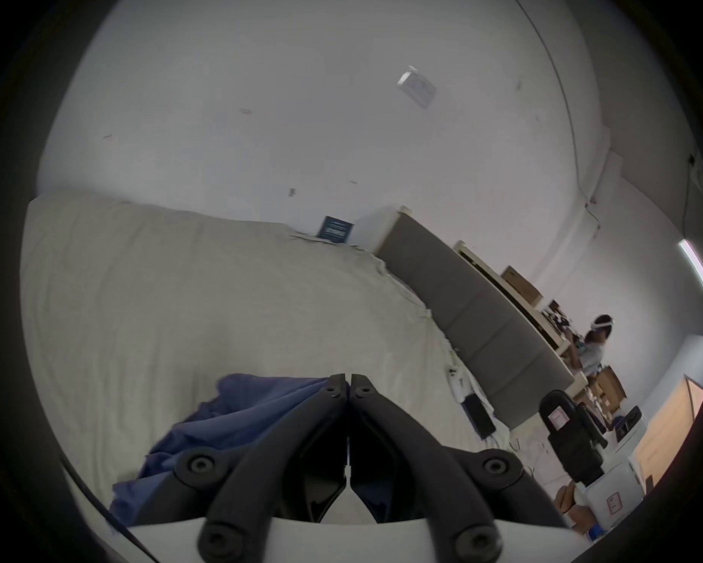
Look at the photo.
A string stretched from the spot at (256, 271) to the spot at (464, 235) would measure 1.695 m.
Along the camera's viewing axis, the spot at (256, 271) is 0.626 m out.
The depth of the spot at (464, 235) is 1.679 m.
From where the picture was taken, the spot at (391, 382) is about 0.526 m away.
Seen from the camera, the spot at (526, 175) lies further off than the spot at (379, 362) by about 0.916 m.
